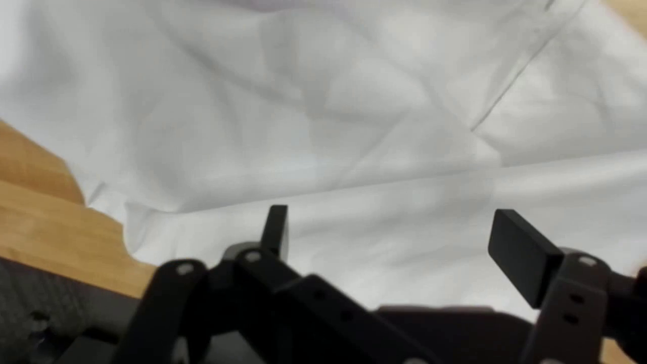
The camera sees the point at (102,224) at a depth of 0.313 m.
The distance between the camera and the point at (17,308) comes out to 1.916 m.
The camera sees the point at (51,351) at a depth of 2.058 m.
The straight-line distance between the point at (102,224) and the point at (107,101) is 0.116 m.
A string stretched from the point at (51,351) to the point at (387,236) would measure 2.537 m.
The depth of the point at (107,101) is 0.252 m.
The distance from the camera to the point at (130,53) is 0.232 m.
